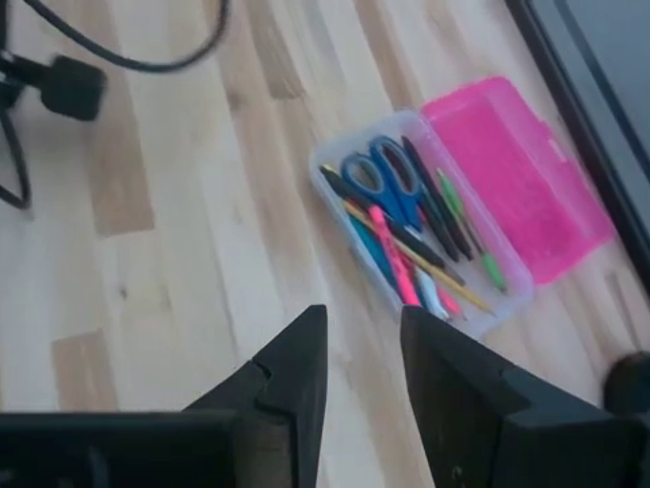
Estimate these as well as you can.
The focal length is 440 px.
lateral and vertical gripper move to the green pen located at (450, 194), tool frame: 11.3 cm right, 4.8 cm down
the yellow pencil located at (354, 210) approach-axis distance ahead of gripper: 29.1 cm
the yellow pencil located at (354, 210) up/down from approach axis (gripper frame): 5.5 cm down
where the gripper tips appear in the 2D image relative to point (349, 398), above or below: above
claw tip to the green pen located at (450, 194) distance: 34.9 cm
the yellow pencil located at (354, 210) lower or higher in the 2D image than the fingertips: higher
